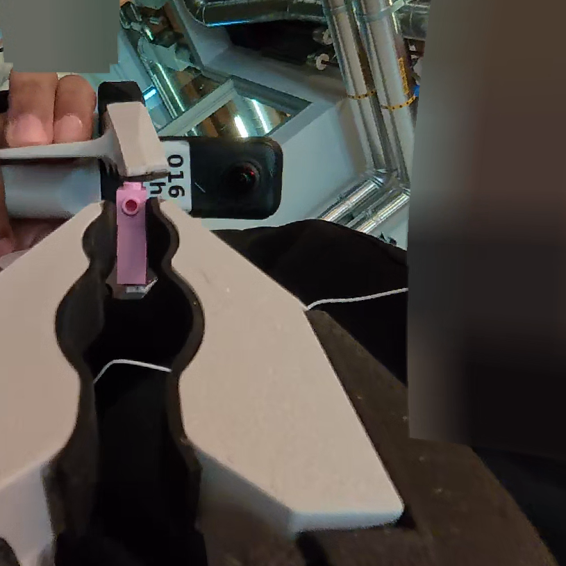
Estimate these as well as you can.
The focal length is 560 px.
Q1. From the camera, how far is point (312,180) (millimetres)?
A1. 3632 millimetres

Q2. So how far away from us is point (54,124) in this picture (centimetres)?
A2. 20.7 centimetres

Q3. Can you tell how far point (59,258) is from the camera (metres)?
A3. 0.100 metres

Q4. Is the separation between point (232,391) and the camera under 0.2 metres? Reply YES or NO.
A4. YES

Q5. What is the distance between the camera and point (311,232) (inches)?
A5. 16.3 inches

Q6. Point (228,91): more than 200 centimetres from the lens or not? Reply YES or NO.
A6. YES

